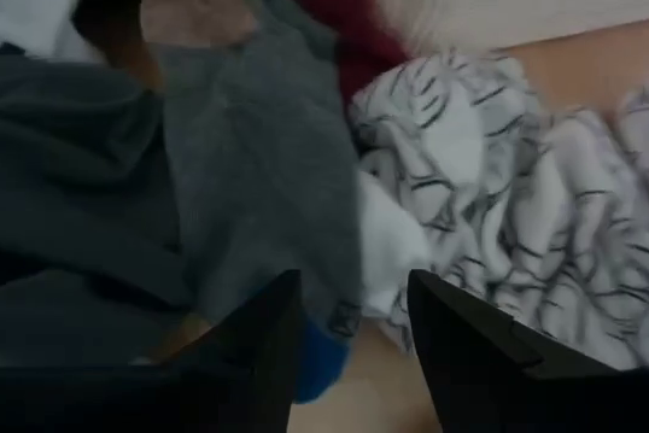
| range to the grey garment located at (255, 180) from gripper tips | 6.3 cm |
